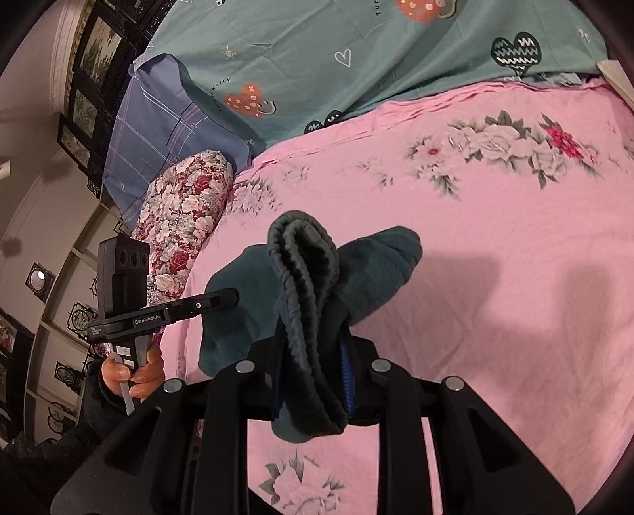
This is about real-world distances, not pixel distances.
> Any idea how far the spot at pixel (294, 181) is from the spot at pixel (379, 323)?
~42.1 cm
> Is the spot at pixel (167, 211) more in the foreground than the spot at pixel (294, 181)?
no
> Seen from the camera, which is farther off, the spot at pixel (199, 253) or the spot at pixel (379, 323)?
the spot at pixel (199, 253)
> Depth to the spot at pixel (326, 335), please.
~10.2 cm
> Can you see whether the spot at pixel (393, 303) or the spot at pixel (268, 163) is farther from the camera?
the spot at pixel (268, 163)
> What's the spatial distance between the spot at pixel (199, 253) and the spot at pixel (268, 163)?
~35.1 cm
